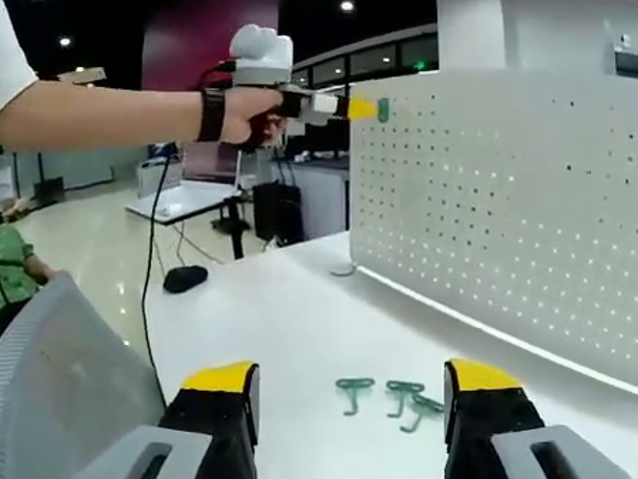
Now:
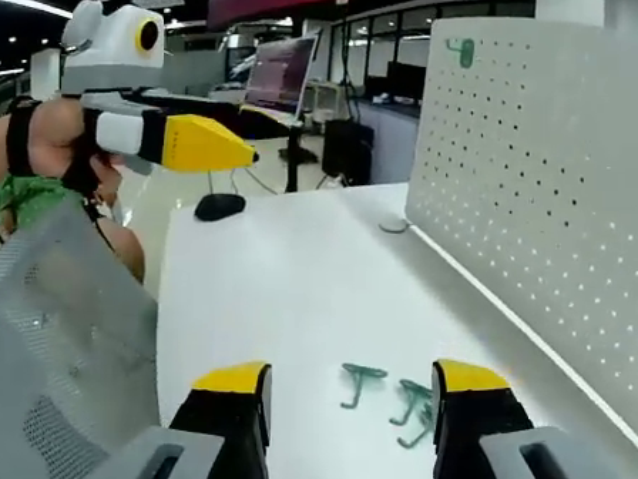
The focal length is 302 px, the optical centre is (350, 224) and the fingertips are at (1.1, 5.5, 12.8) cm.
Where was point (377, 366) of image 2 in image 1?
[364, 376]
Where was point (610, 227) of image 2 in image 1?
[539, 227]
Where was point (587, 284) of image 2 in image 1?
[533, 278]
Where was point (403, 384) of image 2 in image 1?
[389, 385]
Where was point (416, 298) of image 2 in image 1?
[381, 323]
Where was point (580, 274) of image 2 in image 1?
[525, 272]
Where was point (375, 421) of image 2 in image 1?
[373, 420]
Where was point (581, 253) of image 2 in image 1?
[521, 255]
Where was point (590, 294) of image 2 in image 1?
[537, 285]
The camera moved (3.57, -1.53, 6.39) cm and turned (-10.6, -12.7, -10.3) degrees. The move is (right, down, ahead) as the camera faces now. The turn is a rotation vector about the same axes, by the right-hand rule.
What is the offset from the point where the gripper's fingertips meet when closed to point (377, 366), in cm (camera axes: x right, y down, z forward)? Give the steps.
Match in image 1: (364, 376)
Lens distortion: too large to triangulate
Depth ≈ 28.1 cm
Right of the camera ≈ 2.7 cm
Down from the camera ≈ 14.4 cm
Offset = (right, down, depth) - fingertips = (2.7, 14.4, 28.1) - (1.1, 5.5, 12.8) = (1.6, 8.9, 15.3) cm
Would the fingertips close on that exact spot? no
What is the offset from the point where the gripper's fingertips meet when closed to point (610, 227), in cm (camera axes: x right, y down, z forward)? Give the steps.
Match in image 1: (539, 227)
Lens distortion: too large to triangulate
Depth ≈ 21.5 cm
Right of the camera ≈ 25.6 cm
Down from the camera ≈ 0.3 cm
Offset = (right, down, depth) - fingertips = (25.6, 0.3, 21.5) - (1.1, 5.5, 12.8) = (24.5, -5.2, 8.7) cm
Would the fingertips close on that exact spot? no
